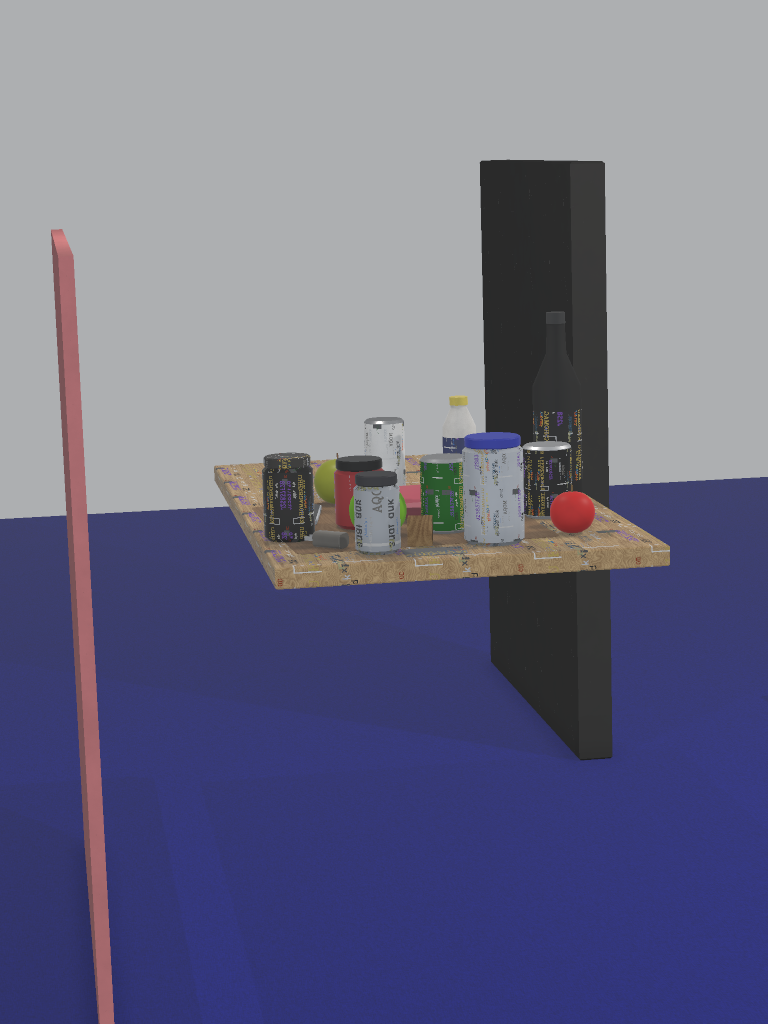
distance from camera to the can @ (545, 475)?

approx. 330 cm

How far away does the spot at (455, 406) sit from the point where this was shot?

approx. 355 cm

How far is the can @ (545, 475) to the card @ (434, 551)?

approx. 30 cm

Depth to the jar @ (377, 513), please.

approx. 305 cm

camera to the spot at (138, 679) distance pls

approx. 534 cm

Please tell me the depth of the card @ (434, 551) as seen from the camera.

approx. 308 cm

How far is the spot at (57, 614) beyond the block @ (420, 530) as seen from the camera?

approx. 299 cm

